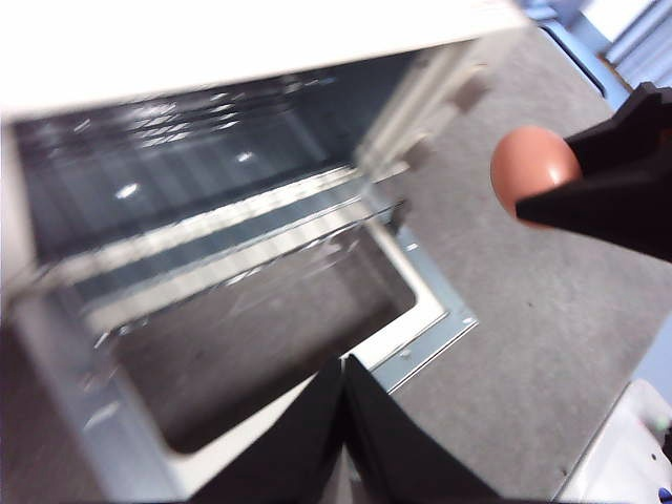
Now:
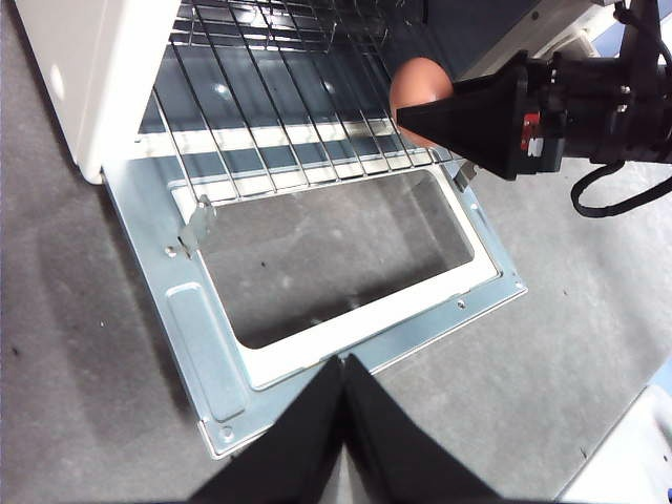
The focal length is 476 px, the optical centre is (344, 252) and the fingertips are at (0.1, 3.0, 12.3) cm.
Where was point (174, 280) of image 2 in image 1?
[92, 410]
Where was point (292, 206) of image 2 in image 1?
[226, 288]
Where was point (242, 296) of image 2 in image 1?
[178, 395]
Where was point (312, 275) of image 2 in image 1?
[253, 354]
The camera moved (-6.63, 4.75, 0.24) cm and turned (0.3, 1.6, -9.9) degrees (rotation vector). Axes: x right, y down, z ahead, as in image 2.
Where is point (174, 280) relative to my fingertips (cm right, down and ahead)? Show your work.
Same point in image 1: (92, 410)
Lens distortion: small
Without the rotation = (92, 410) rotated by (-0.3, -1.6, 9.9) degrees = (50, 368)
Shift in x = 50 - 174 = -124 px
Pixels from centre = 50 - 344 = -294 px
Depth = (focal length * move right - pixels from centre * move ahead) / shift = (476 * (-6.63) - (-294) * 0.24) / (-124) = (-3155.88 - (-70.56)) / (-124) = -3085.32 / (-124) = 24.9 cm
Right of the camera = (x - centre x) * depth / focal length = (174 - 344) * 24.9 / 476 = -8.9 cm
Down from the camera = (y - centre y) * depth / focal length = (280 - 252) * 24.9 / 476 = 1.5 cm
Offset = (right, down, depth) - fingertips = (-8.9, 1.5, 24.9) - (0.1, 3.0, 12.3) = (-9.0, -1.5, 12.6) cm
Would closing now pinch that exact spot? no
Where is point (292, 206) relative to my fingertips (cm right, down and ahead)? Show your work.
Same point in image 1: (226, 288)
Lens distortion: small
Without the rotation = (226, 288) rotated by (-0.3, -1.6, 9.9) degrees = (207, 269)
Shift in x = 207 - 292 = -85 px
Pixels from centre = 207 - 344 = -137 px
Depth = (focal length * move right - pixels from centre * move ahead) / shift = (476 * (-6.63) - (-137) * 0.24) / (-85) = (-3155.88 - (-32.88)) / (-85) = -3123 / (-85) = 36.7 cm
Right of the camera = (x - centre x) * depth / focal length = (292 - 344) * 36.7 / 476 = -4.0 cm
Down from the camera = (y - centre y) * depth / focal length = (206 - 252) * 36.7 / 476 = -3.5 cm
Offset = (right, down, depth) - fingertips = (-4.0, -3.5, 36.7) - (0.1, 3.0, 12.3) = (-4.1, -6.5, 24.4) cm
Would closing now pinch that exact spot? no
